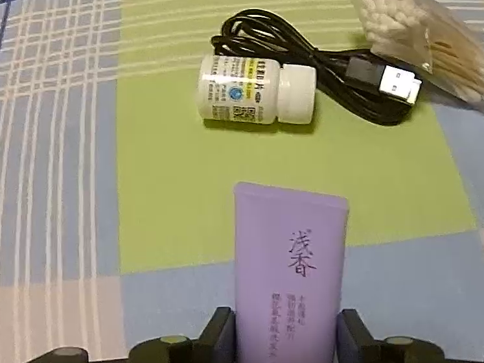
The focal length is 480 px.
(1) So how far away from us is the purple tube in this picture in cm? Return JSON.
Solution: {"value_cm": 12.2}
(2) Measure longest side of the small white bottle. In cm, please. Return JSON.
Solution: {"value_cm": 4.7}
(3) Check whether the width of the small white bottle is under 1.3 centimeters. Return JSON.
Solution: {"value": false}
